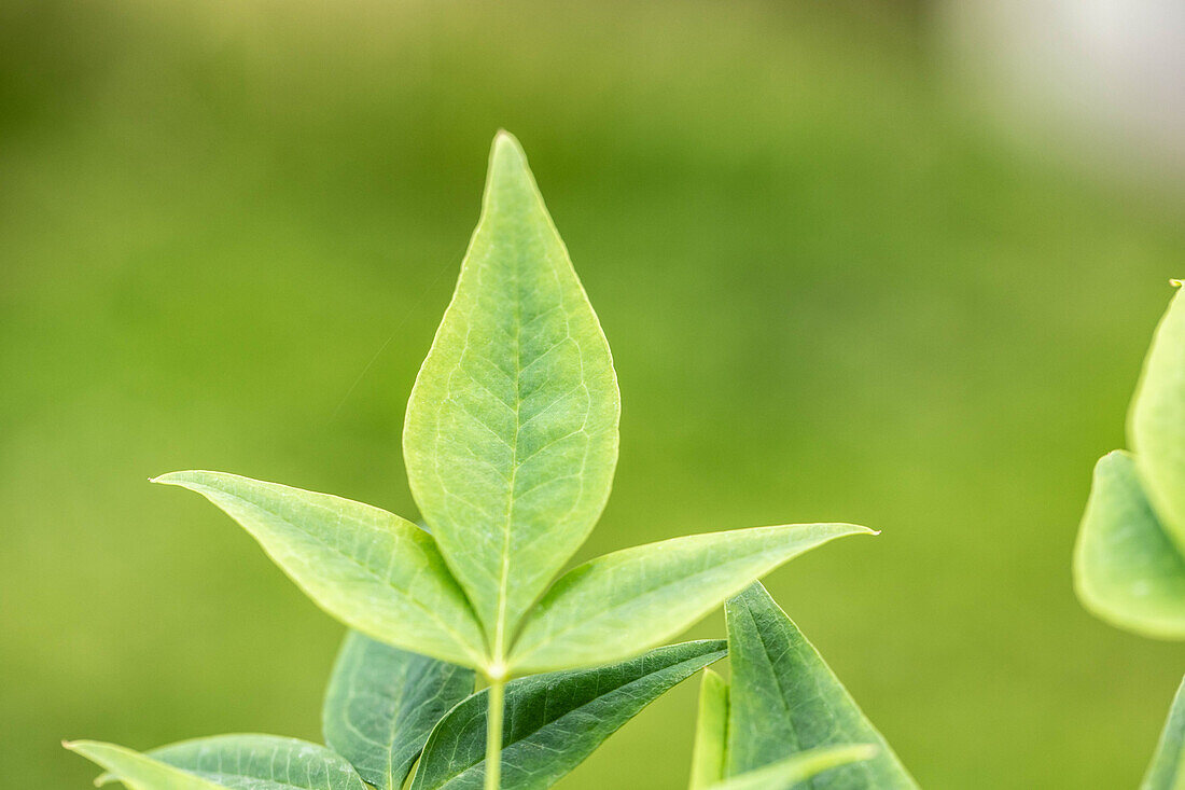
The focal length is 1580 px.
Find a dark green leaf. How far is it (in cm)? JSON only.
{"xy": [555, 719], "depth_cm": 19.9}
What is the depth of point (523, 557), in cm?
18.4
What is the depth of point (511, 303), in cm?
18.2
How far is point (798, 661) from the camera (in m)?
0.18
